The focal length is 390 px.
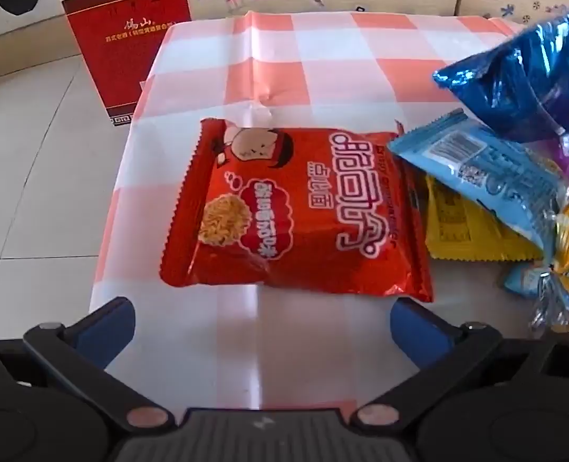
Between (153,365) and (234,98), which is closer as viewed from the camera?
(153,365)

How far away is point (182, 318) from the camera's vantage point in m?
0.156

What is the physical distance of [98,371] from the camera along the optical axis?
0.071 meters

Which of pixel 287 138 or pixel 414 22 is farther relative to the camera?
pixel 414 22

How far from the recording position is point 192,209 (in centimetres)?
14.9

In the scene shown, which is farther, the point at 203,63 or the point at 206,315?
the point at 203,63

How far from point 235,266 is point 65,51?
953 millimetres

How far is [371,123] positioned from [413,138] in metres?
0.060

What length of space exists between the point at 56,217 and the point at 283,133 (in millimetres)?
510

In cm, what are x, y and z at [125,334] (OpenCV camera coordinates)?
(-5.3, 3.6, 12.1)

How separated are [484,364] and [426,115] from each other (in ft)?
0.589

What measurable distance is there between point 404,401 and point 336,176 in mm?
108

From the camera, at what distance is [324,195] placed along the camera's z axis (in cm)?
15.2

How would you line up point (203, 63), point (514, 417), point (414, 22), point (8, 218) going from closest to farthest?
point (514, 417)
point (203, 63)
point (414, 22)
point (8, 218)

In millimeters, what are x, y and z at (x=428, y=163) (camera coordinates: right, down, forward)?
(60, -27, 154)

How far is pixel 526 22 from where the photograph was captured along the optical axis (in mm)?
327

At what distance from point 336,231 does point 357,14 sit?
10.48 inches

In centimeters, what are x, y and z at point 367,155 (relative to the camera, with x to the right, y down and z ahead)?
(3.7, -3.3, 16.7)

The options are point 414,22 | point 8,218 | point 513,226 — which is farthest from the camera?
point 8,218

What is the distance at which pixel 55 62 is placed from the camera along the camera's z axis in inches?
31.45

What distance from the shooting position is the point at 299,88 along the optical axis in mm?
240

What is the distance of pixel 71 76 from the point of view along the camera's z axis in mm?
753

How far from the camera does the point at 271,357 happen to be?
0.480 ft
